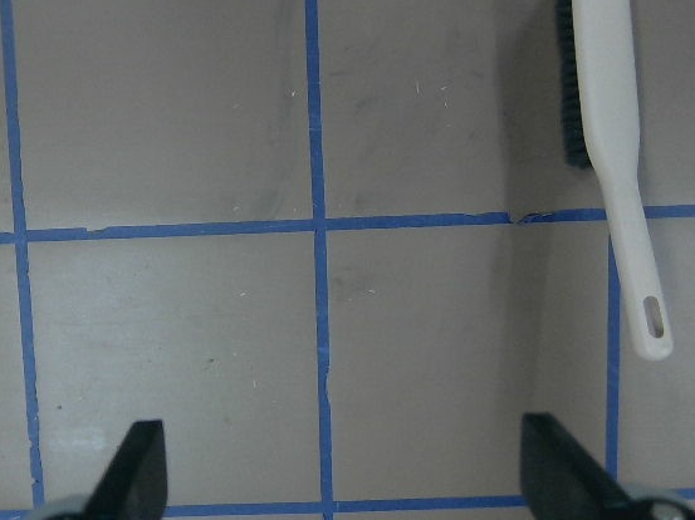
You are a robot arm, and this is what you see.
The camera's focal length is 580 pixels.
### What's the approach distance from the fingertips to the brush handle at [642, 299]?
236 mm

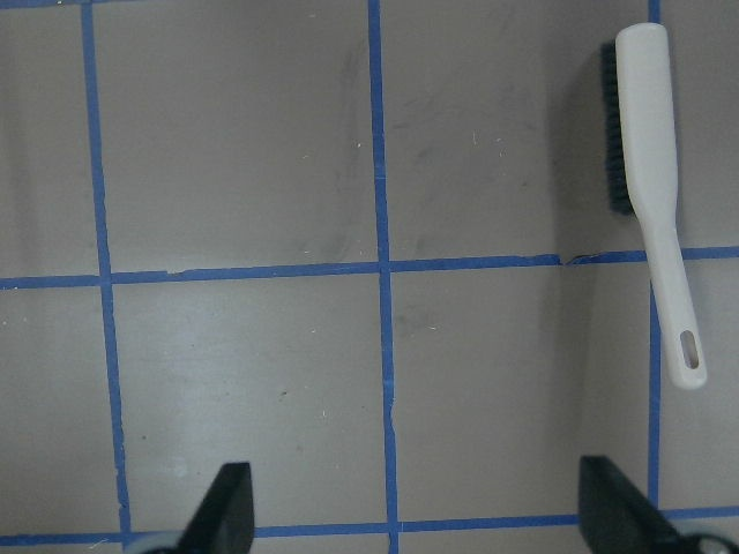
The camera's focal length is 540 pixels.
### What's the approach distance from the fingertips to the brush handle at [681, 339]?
239 mm

